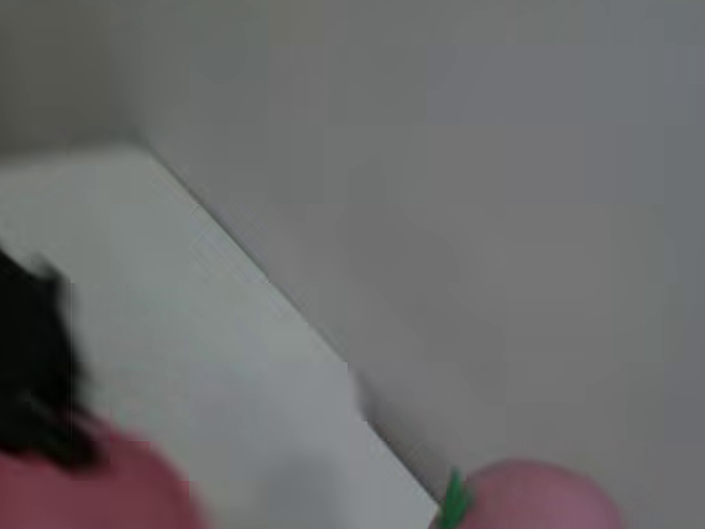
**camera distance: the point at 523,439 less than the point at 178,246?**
Yes.

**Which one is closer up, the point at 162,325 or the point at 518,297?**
The point at 518,297.

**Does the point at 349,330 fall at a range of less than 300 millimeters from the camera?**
No.

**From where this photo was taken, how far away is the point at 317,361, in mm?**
~610 millimeters.

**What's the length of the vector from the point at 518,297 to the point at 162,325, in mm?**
~284 millimeters.

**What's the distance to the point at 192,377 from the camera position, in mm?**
~553 millimeters.

